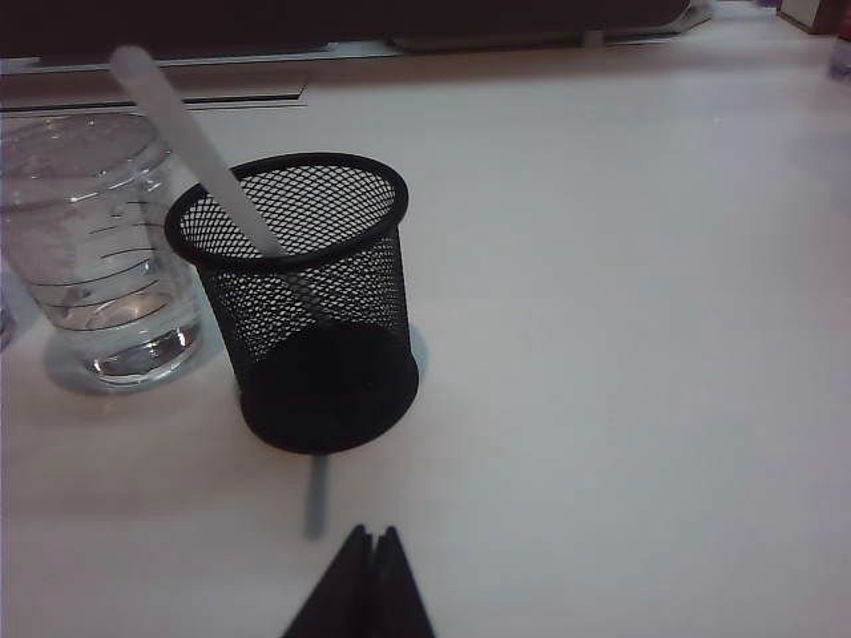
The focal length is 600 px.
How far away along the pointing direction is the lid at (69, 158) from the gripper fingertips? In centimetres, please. 17.6 centimetres.
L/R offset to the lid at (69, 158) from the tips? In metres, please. 0.141 metres to the left.
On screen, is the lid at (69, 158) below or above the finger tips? Above.
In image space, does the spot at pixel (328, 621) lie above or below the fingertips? Below.
